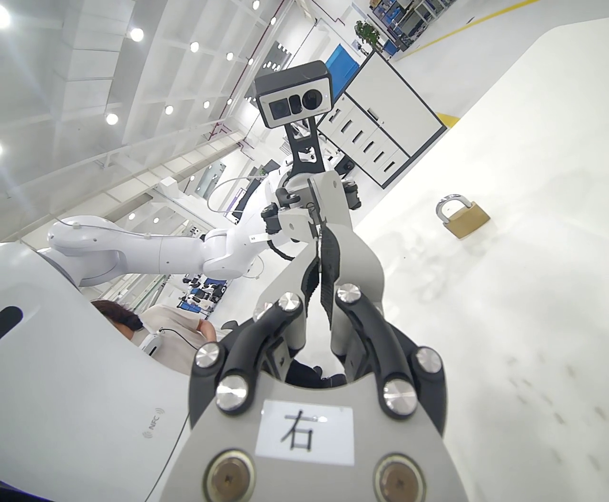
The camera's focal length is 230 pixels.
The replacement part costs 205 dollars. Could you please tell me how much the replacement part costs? 205 dollars
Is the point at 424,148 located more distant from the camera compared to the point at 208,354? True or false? True
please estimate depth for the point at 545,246 19.1 cm
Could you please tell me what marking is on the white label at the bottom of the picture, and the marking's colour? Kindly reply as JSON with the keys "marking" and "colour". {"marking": "右", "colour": "black"}
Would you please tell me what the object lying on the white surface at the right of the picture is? A brass padlock
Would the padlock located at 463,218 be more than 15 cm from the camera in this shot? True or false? True
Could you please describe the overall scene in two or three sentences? A grey and black robotic gripper reaches in from the bottom of the view, beside a white surface on the right. A white robot arm and a person are on the left, with another gripper and a camera-like device near the middle. Behind them is a large, bright indoor space with ceiling lights, white cabinets and a green plant.
